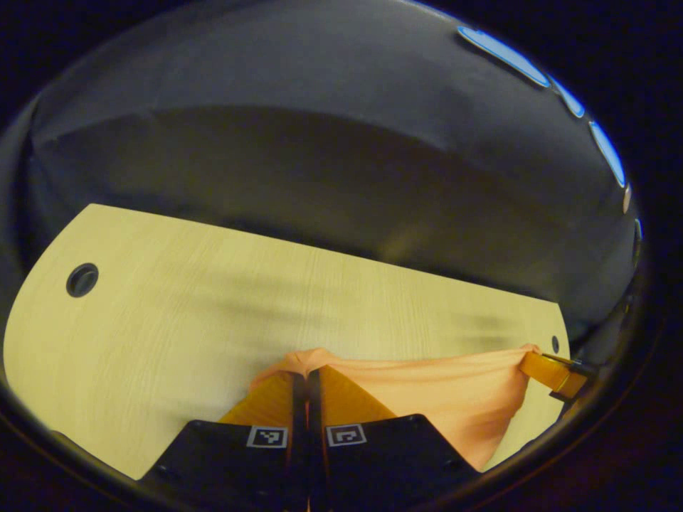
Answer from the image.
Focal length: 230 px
* **depth to the table at (168, 313):** 177mm
* **range the table at (168, 313) to the shirt at (452, 398):** 330mm
* **sensor-to-shirt at (452, 398) distance:** 186mm
* **camera depth of the spot at (428, 257):** 318mm
* **the spot at (257, 158) depth from viewpoint:** 202mm
* **est. distance the spot at (214, 301) to the spot at (428, 257):** 289mm
* **farthest of the spot at (249, 176) and the spot at (161, 389):** the spot at (249, 176)
